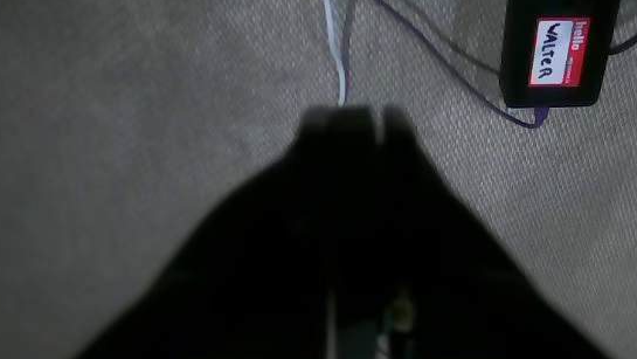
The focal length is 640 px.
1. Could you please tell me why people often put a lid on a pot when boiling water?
A lid keeps the heat and steam in, so the water boils faster.
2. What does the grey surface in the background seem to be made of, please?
Woven fabric
3. What's farther from the viewpoint: point (189, 89) or the name tag at pixel (560, 43)?
Point (189, 89) lies farther out.
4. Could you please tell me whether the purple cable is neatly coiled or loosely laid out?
The purple cable is loosely laid out across the surface.
5. How far off is point (149, 117) from whoever took this picture?
Depth: 774 mm.
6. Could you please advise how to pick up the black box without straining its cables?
Grip the box by its sides and lift it gently, rather than pulling on the cables.
7. Give me the range from the camera to point (44, 101).
That's 768 mm.
